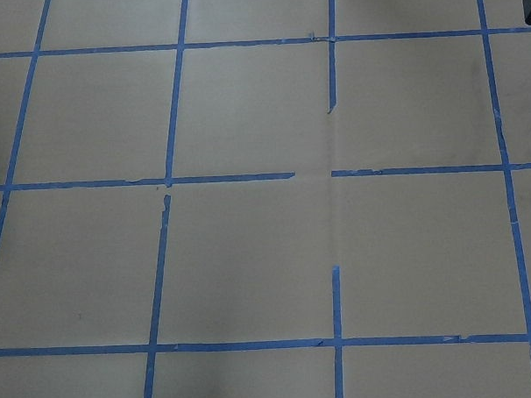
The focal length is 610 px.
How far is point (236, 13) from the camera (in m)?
1.015
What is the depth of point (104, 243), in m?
0.862
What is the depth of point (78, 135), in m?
0.939
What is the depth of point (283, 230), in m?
0.853
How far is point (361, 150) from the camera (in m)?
0.898
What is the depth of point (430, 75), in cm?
94.3
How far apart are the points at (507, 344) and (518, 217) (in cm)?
17.4
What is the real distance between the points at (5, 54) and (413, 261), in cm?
73.6
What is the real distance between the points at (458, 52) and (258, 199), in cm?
38.8
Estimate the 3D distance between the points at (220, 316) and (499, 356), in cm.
36.1
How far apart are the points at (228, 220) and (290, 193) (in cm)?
9.6
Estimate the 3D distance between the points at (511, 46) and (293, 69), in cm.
34.2
